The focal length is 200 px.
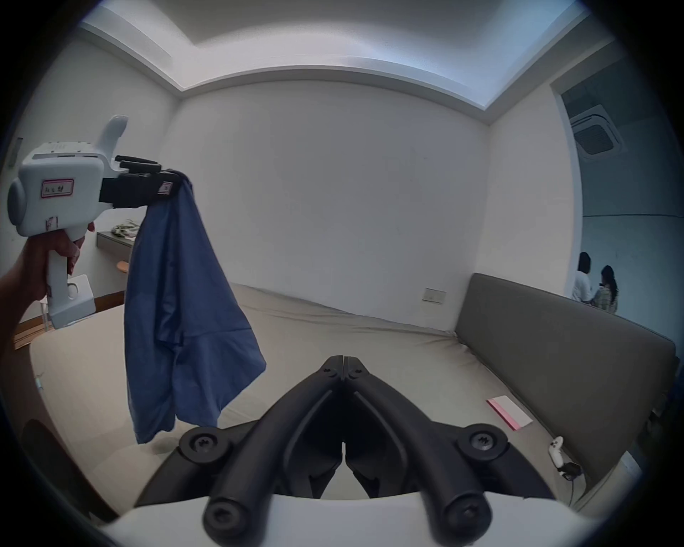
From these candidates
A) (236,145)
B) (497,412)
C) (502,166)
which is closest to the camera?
(497,412)

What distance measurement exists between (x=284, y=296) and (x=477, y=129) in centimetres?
215.7

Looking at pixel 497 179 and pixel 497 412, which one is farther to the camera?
pixel 497 179

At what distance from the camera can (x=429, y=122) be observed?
4.046 ft

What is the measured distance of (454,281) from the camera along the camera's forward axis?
4.577 feet

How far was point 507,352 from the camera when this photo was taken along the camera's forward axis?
77.8 cm

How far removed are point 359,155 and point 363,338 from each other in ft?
4.051

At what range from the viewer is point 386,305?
1.447m

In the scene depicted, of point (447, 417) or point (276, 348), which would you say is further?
point (276, 348)

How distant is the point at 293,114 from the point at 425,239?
1.439 meters

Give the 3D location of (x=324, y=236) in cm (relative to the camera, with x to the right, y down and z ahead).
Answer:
(-12.4, -26.0, 140.2)

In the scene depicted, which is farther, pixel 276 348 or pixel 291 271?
pixel 291 271

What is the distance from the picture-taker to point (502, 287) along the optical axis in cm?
95.6

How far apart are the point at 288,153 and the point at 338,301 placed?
118.0 cm

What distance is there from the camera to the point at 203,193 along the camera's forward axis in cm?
139.5

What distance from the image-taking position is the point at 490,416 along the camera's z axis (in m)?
0.510

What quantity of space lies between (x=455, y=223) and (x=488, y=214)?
311 millimetres

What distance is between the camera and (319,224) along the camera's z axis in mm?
1392

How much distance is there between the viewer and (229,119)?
129.1 centimetres

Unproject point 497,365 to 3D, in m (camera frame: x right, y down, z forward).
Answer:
(0.850, 0.501, 0.818)

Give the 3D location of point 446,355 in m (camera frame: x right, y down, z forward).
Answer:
(0.619, 0.477, 1.030)

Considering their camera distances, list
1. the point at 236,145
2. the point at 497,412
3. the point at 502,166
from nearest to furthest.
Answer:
the point at 497,412 < the point at 502,166 < the point at 236,145

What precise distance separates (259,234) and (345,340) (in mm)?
992
